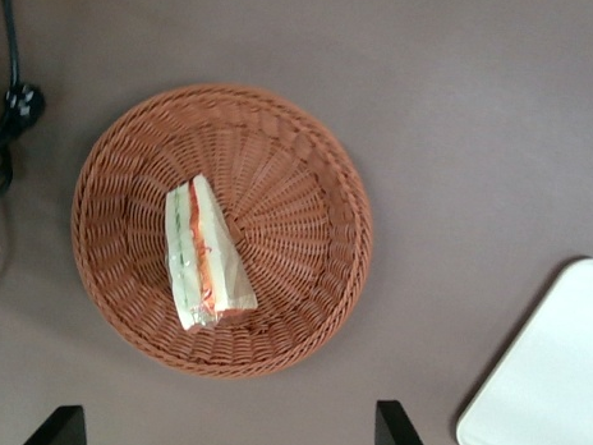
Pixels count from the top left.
> Which one's nearer, the surface at (445, 298) or the round reddish-brown wicker basket near (304, 138)? Tell me briefly.
the round reddish-brown wicker basket near (304, 138)
> Which one's nearer, the surface at (293, 441) or the surface at (591, 142)? Tell me briefly.
the surface at (591, 142)
> Can you tell how far the surface at (260, 5) is from the camera? Roughly is fine. Tell me briefly.
About 0.49 m from the camera.
> Determine the distance from the surface at (260, 5) to the round reddish-brown wicker basket near (304, 138). Roughly is fine. Tell me briefly.
Looks like 0.14 m.
> Depth reading at the surface at (465, 351)? Roughly is fine. Tell me briefly.
Depth: 0.55 m.
> Tell me how far it is between the surface at (591, 142) and the surface at (445, 298). Roughly is fine. Tell me briefly.
They're about 0.21 m apart.
> Under 0.2 m from the camera, the surface at (418, 188)? Return a boolean.
False
